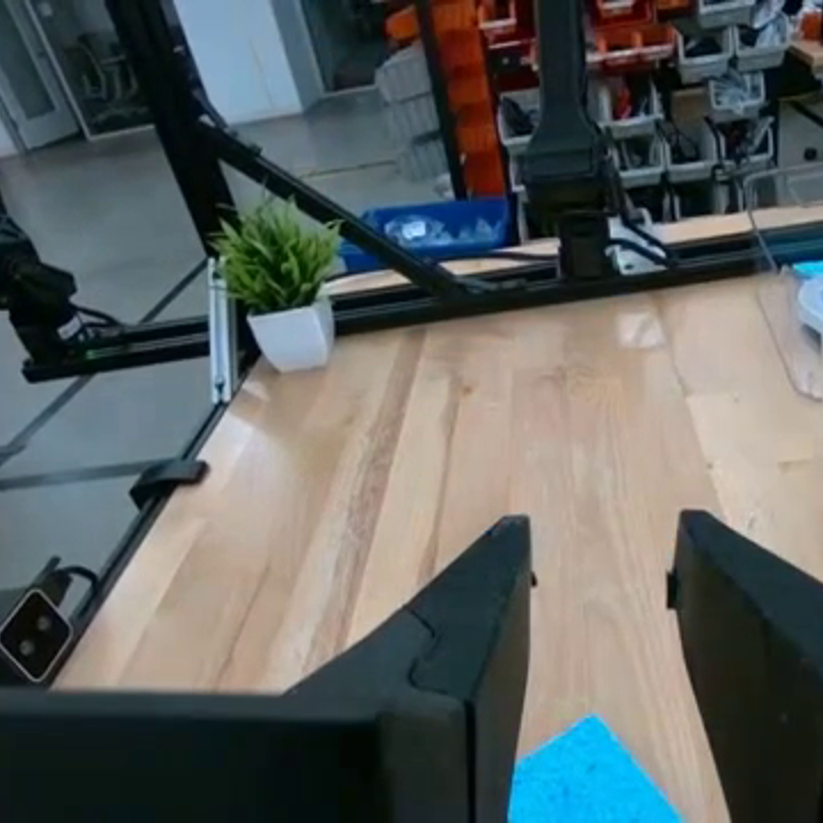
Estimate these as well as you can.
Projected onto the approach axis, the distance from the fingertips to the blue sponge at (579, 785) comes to 14.9 cm.
